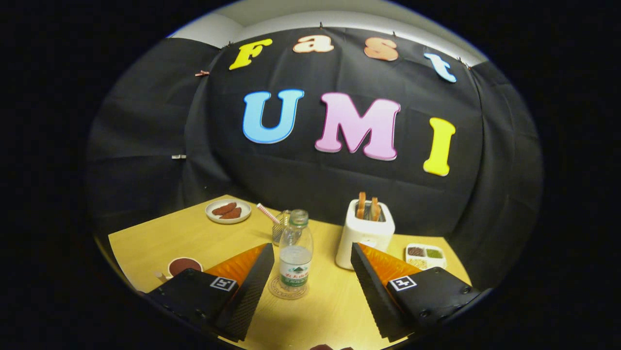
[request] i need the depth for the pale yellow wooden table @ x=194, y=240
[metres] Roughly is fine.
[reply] Approx. 0.37 metres.
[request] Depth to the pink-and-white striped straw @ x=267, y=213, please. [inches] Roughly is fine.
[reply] Approx. 17 inches.
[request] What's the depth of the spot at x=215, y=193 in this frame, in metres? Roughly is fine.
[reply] Approx. 0.88 metres.
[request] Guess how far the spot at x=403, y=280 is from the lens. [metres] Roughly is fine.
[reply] Approx. 0.06 metres.
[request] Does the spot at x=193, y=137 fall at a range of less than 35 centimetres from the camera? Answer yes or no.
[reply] No.
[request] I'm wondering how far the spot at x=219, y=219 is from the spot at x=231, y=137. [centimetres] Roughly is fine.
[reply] Approx. 51 centimetres.
